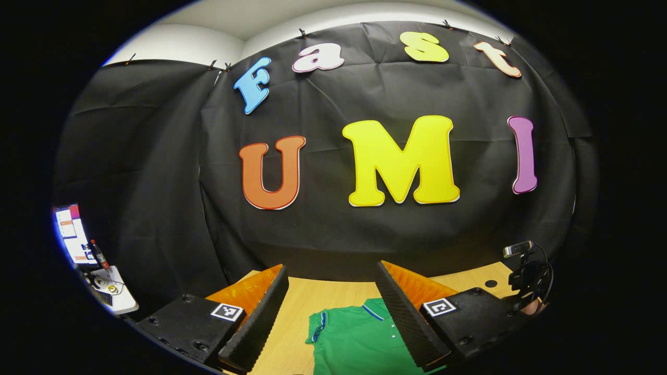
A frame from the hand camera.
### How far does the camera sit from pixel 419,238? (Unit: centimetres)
Roughly 42.0 centimetres.

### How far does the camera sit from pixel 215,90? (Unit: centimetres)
Roughly 50.4 centimetres.

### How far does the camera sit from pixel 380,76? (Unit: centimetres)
Roughly 38.3 centimetres.

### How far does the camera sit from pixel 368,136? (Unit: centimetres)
Roughly 42.2 centimetres.

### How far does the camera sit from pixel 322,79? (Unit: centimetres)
Roughly 43.1 centimetres.

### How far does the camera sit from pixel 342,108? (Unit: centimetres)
Roughly 43.1 centimetres.

